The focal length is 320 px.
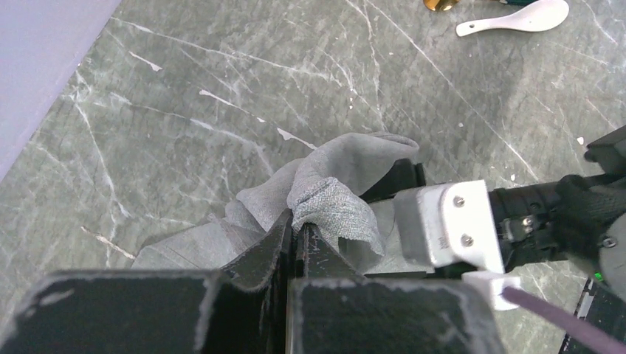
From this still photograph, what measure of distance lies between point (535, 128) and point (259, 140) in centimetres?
36.2

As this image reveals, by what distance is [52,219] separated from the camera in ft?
1.27

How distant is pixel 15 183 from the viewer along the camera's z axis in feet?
1.29

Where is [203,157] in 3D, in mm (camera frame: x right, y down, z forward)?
(-137, -27, 402)

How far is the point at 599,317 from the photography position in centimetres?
38.6

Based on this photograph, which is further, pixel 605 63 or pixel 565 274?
pixel 605 63

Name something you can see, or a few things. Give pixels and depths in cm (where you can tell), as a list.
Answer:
- gold spoon [441,4]
- napkin [336,199]
- white spoon [516,18]: 42.1 cm

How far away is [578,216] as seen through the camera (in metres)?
0.18

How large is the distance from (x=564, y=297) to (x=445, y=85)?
0.997 ft

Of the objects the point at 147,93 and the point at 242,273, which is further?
the point at 147,93

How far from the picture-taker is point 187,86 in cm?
41.4

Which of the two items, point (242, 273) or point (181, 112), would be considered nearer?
point (242, 273)

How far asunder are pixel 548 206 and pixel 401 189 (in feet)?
0.31

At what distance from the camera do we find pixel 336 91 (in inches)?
16.42

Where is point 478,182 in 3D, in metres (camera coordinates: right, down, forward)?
(0.087, 0.002, 0.166)

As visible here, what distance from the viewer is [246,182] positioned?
1.310 ft

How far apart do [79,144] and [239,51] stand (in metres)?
0.24

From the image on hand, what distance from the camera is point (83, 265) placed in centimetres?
38.2
